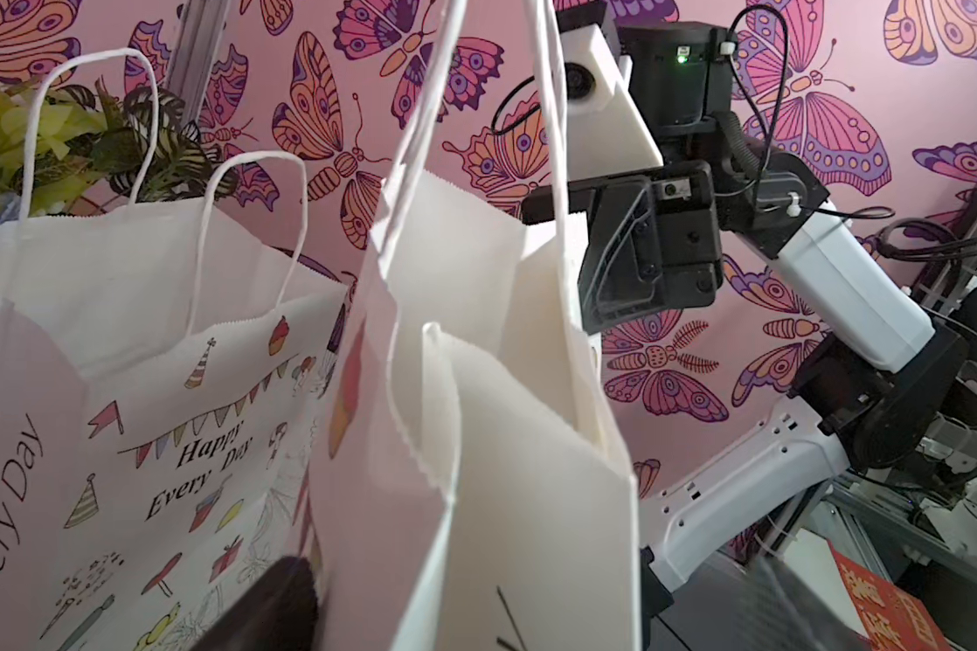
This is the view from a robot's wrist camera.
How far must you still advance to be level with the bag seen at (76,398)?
5.8 inches
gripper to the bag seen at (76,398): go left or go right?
Left
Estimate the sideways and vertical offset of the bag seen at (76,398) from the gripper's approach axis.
Left 8.1 inches, down 3.3 inches
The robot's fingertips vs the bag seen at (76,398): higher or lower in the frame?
Lower
